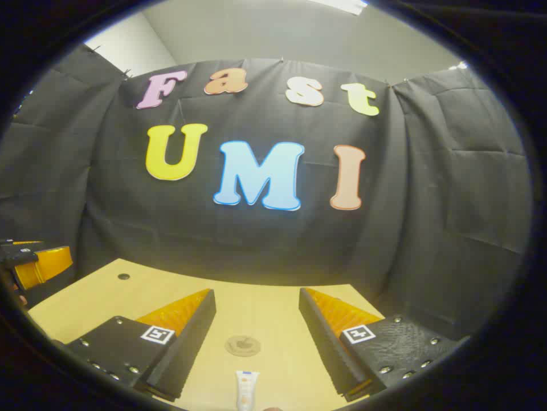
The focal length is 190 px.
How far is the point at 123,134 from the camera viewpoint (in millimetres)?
644

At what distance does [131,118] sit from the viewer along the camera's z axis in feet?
2.127

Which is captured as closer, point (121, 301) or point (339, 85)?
point (121, 301)

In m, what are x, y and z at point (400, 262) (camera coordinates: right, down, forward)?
(0.656, 0.319, 0.726)

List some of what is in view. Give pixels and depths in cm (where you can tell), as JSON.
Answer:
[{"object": "toothpaste", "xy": [245, 387]}, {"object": "coaster", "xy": [243, 345], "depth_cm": 32.3}]

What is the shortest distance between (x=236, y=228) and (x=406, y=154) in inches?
38.71

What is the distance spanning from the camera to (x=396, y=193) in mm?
771

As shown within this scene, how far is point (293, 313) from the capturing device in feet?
1.631

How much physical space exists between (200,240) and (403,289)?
3.324 ft

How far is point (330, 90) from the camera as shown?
0.762 meters

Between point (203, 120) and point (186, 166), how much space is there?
27.0 centimetres

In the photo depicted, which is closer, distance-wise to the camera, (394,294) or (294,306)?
(294,306)

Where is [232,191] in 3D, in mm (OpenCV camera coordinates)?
(-170, -67, 748)

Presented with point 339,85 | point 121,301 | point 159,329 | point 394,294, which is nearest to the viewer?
point 159,329

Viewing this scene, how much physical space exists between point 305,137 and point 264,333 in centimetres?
84.3

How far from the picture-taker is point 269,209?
2.468ft

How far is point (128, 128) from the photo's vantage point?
649 mm

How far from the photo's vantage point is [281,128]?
74.9 cm
